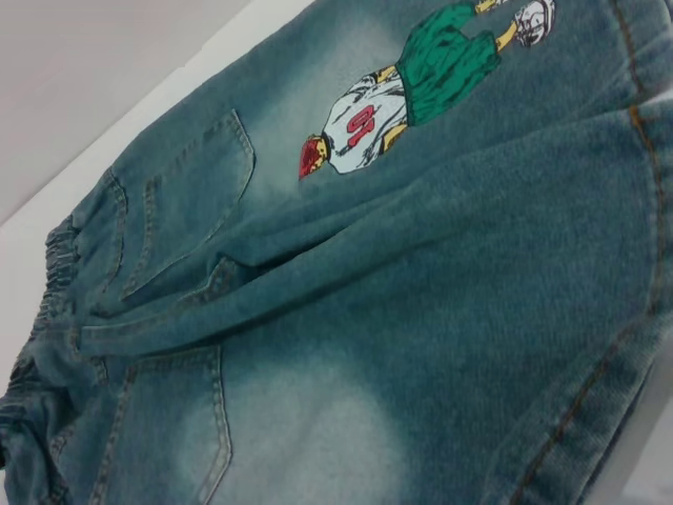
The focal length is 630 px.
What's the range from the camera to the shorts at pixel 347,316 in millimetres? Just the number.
306
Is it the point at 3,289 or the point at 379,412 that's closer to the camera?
point at 379,412
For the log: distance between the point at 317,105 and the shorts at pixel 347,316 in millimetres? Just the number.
146
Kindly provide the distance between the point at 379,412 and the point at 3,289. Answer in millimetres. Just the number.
606
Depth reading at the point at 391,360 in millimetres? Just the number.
278
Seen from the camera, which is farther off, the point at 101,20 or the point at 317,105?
point at 101,20
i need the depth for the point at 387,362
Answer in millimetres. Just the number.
279
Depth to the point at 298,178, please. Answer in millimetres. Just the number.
375
